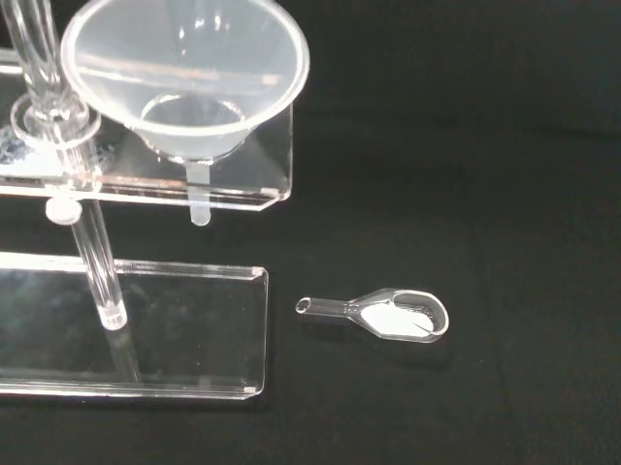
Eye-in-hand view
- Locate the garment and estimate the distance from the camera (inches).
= not visible
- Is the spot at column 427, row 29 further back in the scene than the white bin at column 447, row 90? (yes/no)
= no white bin in this image
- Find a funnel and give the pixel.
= column 184, row 73
